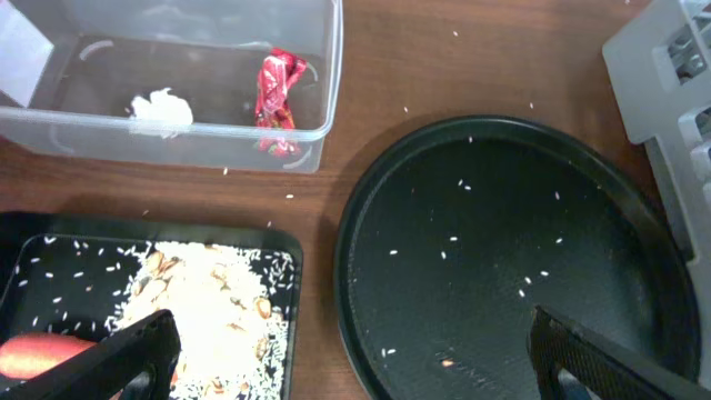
In 3D, how far are the fingertips from the carrot? (in mm) Just the number.
313
